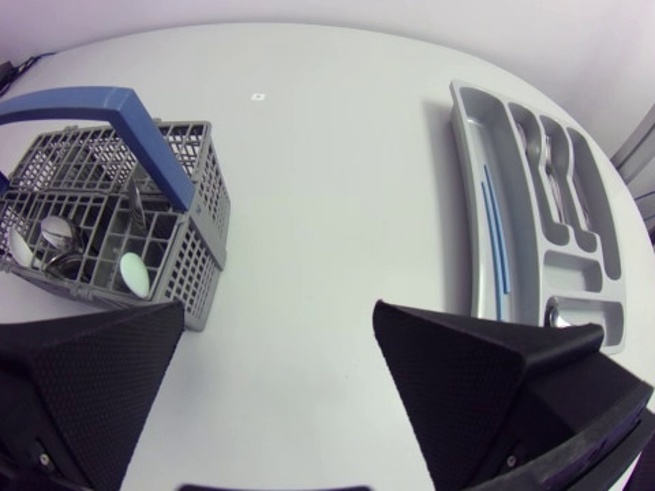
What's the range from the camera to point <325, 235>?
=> 31.8 cm
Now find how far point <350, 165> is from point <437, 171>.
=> 11.3 cm
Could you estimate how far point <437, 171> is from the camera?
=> 36.8 cm
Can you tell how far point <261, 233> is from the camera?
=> 31.2 cm
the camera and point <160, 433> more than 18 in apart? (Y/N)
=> N
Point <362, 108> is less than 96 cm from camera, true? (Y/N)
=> Y
